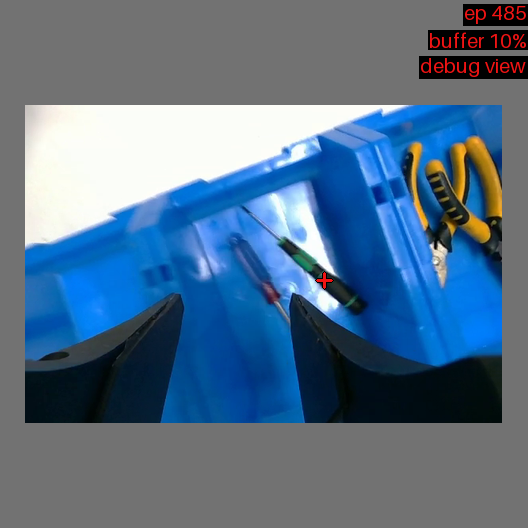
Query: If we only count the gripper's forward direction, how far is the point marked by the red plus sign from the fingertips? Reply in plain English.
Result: 8.8 centimetres.
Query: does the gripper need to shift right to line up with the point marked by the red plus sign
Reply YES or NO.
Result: YES
